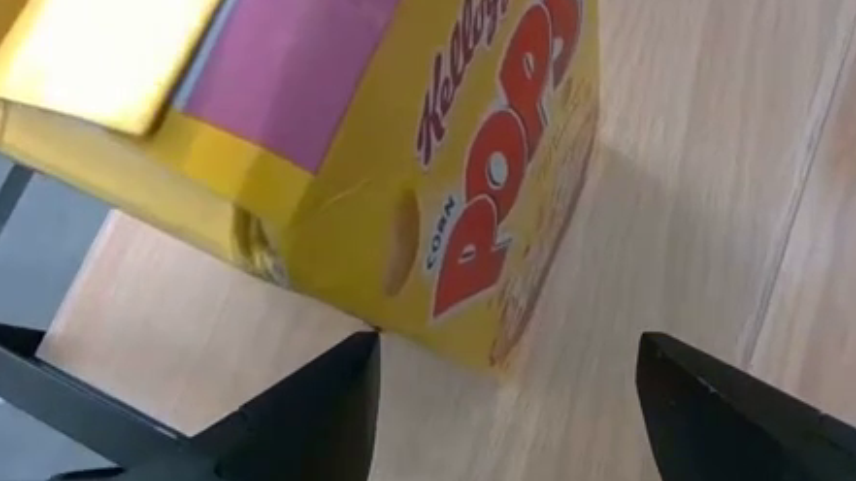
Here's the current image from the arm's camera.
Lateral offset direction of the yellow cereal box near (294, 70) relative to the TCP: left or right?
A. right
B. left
B.
